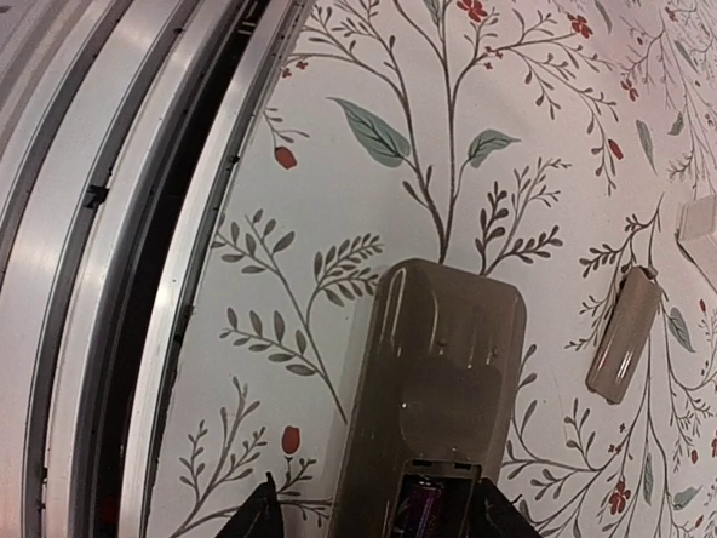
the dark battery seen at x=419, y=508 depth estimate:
10 cm
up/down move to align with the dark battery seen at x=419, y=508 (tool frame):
1 cm down
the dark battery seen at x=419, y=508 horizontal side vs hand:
right
